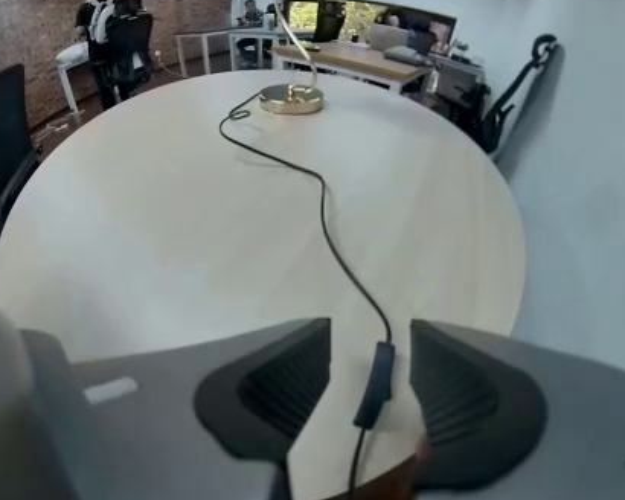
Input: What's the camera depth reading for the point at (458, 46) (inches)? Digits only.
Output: 68.5
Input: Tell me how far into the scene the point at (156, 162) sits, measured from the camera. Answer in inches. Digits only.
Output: 13.2
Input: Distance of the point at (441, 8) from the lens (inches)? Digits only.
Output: 73.2
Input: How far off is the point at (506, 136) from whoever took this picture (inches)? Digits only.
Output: 45.0
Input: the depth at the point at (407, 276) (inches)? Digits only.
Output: 8.5
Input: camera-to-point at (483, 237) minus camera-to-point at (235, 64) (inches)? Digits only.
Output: -91.6
